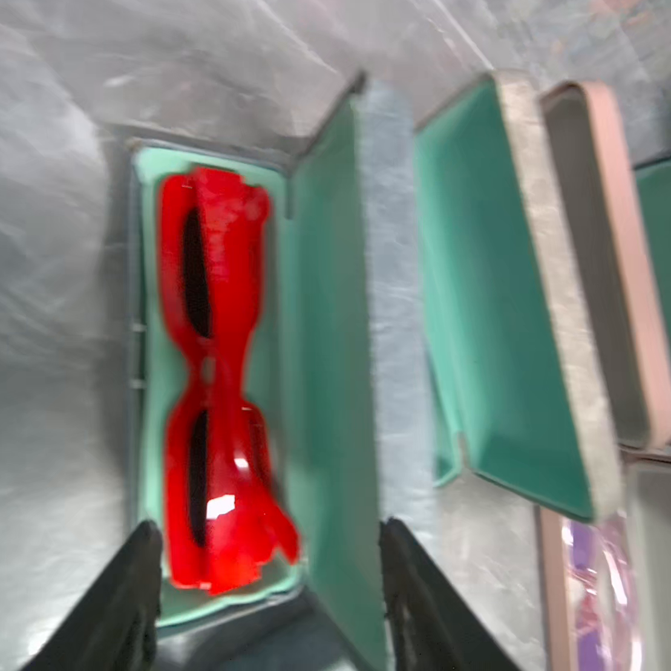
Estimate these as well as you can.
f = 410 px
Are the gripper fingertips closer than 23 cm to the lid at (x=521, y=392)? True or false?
True

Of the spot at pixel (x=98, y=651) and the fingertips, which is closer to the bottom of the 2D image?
The spot at pixel (x=98, y=651)

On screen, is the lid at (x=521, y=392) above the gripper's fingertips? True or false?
True

